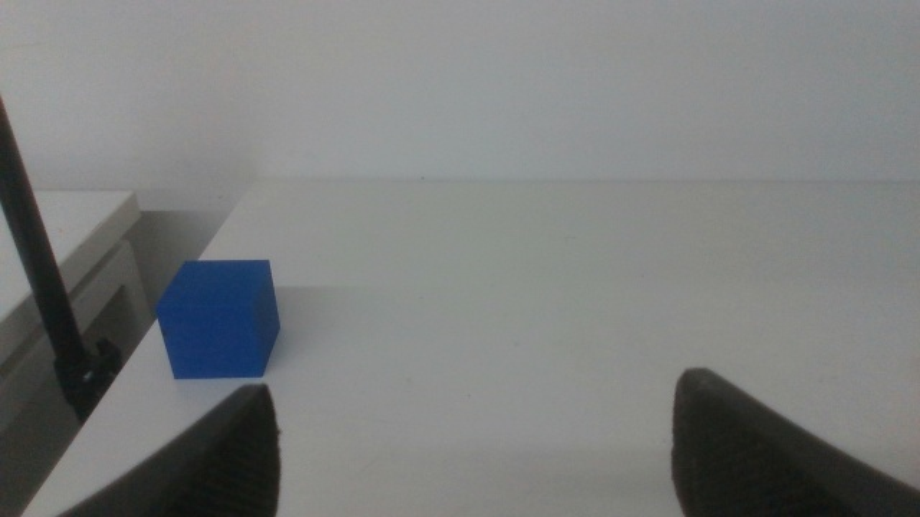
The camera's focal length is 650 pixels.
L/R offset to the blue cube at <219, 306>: 0.137 metres to the left
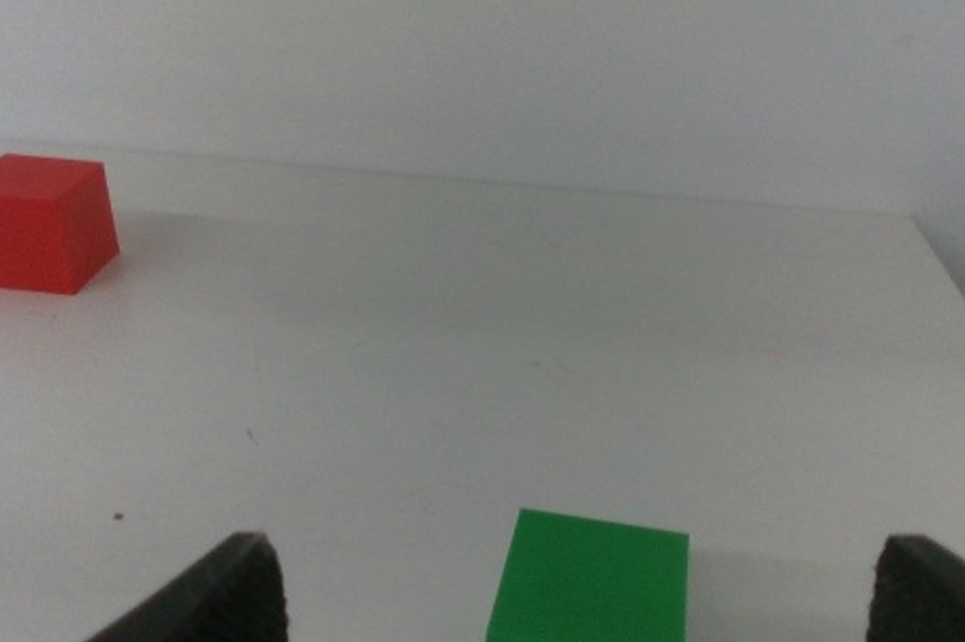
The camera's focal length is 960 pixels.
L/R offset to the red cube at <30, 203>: 0.245 metres to the left
